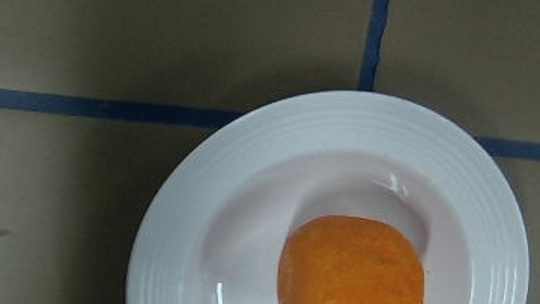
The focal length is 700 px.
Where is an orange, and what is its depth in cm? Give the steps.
Position in the image: (351, 273)
Opposite edges: (277, 282), (423, 282)
Span in the image = 423 - 277 = 146 px
Actual span ~ 7.6 cm
Depth = focal length * actual span / span in the image = 700 * 7.6 / 146 = 36.4 cm
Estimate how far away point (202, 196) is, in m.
0.37
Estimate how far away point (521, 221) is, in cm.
38.8
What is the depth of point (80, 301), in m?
0.41
